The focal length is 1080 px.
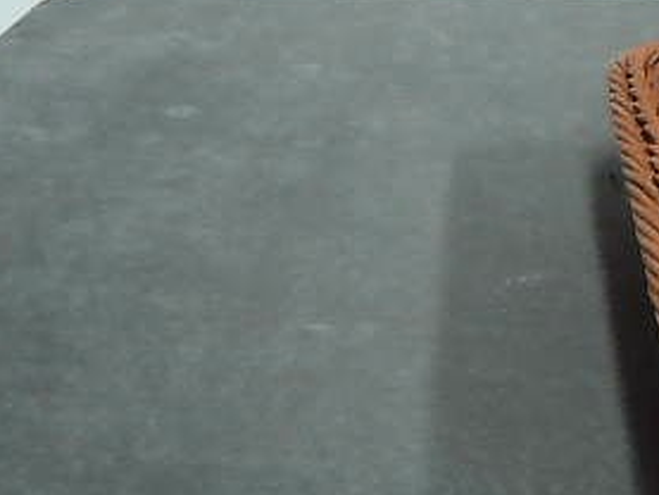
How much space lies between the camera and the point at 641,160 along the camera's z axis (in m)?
0.347

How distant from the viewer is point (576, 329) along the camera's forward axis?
1.201 ft

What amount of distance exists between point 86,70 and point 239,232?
0.212 m

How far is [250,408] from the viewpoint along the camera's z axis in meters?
0.332

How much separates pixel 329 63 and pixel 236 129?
4.06 inches

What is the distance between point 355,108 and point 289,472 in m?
0.274

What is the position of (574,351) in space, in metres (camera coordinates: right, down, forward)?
(0.081, 0.034, 0.355)

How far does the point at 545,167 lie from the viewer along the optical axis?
18.80 inches

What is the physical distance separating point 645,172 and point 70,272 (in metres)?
0.210

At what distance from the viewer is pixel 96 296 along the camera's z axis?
39.2cm

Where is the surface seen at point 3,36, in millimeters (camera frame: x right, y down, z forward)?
(-192, -124, 658)

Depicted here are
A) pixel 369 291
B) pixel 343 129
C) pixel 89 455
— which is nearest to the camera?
pixel 89 455

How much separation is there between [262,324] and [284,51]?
283mm

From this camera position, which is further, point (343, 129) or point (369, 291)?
point (343, 129)

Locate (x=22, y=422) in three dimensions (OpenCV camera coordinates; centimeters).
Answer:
(-9.3, 5.3, 32.9)

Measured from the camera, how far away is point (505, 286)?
1.283ft

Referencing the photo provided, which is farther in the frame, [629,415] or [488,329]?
[488,329]

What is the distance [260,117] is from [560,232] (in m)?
0.174

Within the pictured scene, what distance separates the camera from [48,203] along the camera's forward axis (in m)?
0.456

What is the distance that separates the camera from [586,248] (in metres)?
0.414

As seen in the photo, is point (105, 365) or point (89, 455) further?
point (105, 365)

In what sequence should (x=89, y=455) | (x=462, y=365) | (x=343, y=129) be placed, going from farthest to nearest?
(x=343, y=129)
(x=462, y=365)
(x=89, y=455)

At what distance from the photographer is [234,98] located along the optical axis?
556mm
